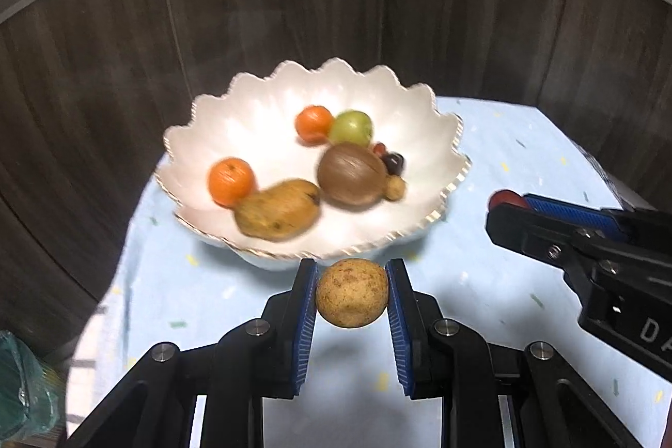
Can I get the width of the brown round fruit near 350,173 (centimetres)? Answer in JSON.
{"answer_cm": 6.0}

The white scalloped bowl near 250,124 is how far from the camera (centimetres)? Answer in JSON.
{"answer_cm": 35.5}

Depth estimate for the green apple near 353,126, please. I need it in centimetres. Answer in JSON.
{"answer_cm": 31.6}

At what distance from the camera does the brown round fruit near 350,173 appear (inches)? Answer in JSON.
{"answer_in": 10.4}

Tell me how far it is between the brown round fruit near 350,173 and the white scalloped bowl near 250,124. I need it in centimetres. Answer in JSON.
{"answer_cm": 16.0}

